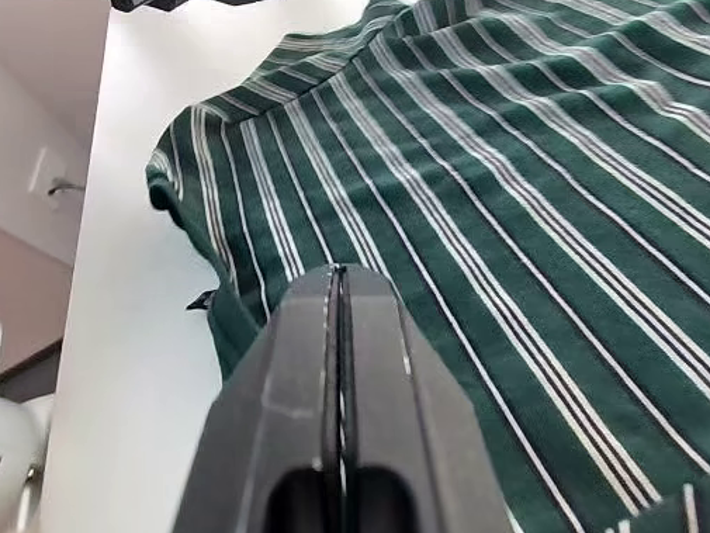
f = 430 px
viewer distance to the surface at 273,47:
15.5 in
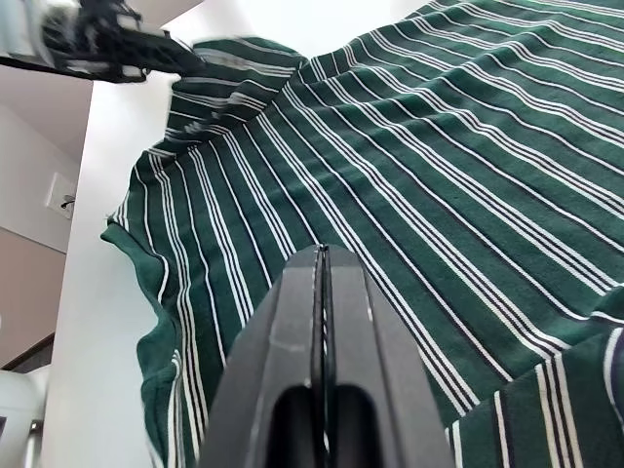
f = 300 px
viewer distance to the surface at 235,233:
8.8 in
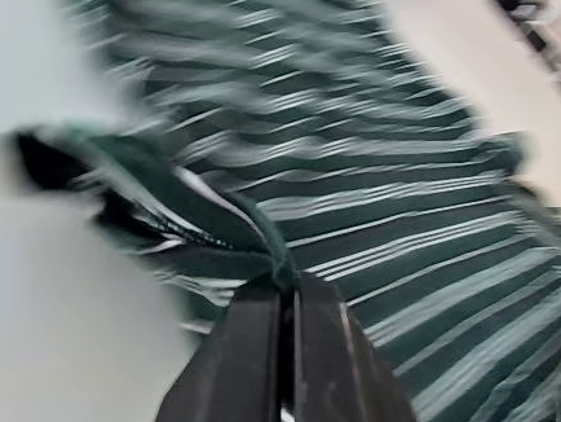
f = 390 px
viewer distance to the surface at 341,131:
9.8 in
